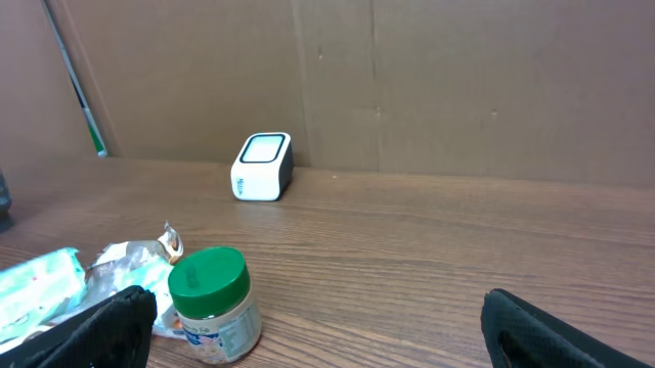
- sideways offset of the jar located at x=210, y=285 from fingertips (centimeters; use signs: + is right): -9
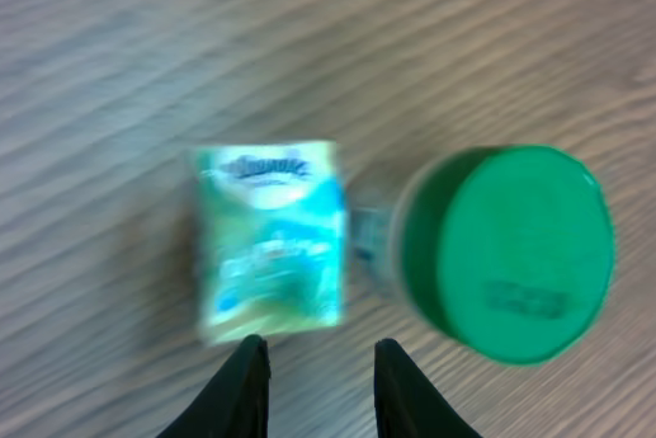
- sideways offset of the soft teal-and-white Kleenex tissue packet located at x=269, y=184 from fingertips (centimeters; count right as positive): -2
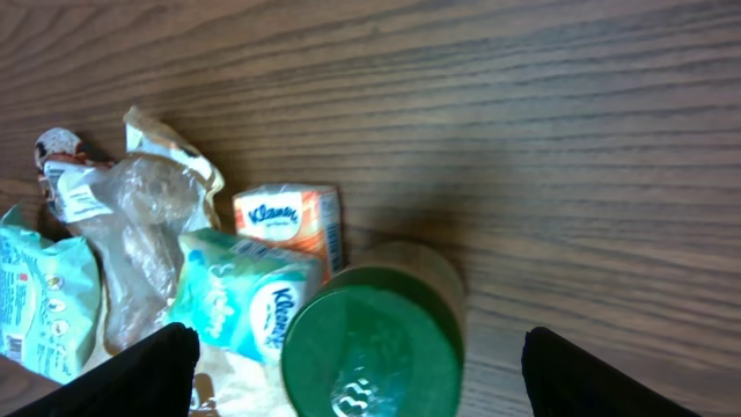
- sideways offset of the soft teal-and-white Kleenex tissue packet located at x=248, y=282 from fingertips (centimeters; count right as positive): -5
